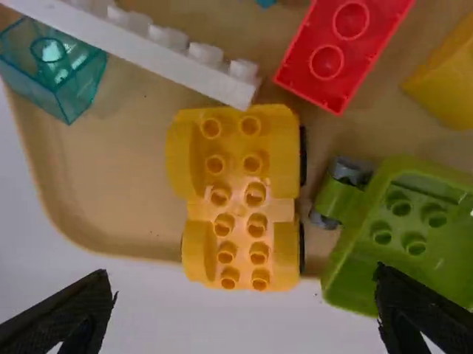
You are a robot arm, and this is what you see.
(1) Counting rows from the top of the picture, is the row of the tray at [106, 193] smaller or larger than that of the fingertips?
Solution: smaller
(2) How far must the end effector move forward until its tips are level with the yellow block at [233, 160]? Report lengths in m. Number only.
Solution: 0.046
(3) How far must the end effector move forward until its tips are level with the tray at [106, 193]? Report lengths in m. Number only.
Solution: 0.078
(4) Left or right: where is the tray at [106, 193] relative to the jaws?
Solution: left
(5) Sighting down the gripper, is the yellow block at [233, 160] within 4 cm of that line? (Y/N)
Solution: Y
